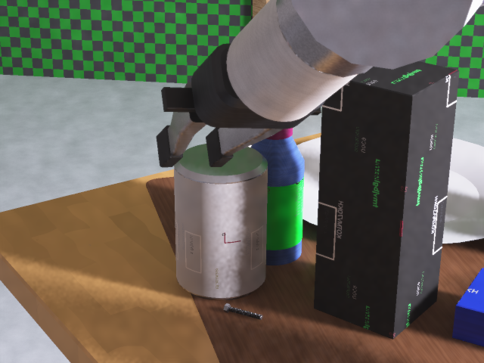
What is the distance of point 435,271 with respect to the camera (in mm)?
813

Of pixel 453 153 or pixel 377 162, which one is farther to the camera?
pixel 453 153

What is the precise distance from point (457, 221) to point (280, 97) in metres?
0.435

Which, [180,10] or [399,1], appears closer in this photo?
[399,1]

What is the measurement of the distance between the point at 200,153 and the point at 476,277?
9.34 inches

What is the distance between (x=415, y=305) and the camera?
0.798m

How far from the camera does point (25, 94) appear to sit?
3.550m

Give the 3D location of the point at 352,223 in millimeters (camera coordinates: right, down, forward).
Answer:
(82, 31, 768)

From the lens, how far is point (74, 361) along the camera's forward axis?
791mm

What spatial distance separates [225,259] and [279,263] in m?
0.086

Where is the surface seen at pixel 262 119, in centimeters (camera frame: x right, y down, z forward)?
(1.2, -3.6, 61.0)

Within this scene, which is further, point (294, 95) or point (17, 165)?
point (17, 165)

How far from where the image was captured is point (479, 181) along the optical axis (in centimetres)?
102.8

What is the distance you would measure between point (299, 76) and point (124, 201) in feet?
1.600

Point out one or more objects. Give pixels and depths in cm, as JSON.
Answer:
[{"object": "box", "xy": [384, 195], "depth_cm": 74.1}]

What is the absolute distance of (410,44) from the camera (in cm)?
44.5

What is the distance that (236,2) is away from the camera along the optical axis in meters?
3.515

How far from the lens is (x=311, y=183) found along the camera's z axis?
3.340ft
